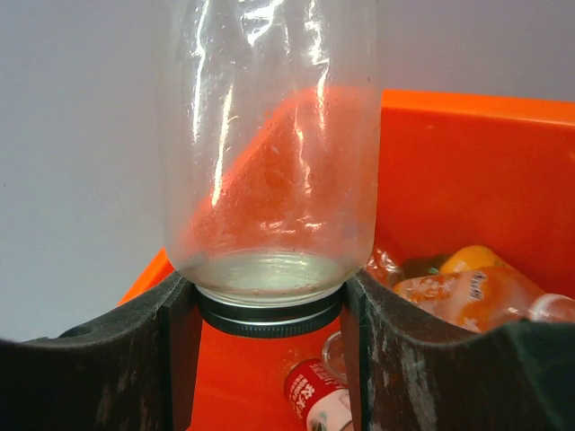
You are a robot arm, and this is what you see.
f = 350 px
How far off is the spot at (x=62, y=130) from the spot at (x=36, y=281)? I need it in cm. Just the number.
23.3
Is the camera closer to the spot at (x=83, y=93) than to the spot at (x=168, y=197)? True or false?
true
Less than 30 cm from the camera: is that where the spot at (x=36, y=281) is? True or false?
false
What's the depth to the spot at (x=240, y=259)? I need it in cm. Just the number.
11.3
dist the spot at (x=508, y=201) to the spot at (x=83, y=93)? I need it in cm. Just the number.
37.0
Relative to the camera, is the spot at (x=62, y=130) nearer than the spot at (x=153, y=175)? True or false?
true
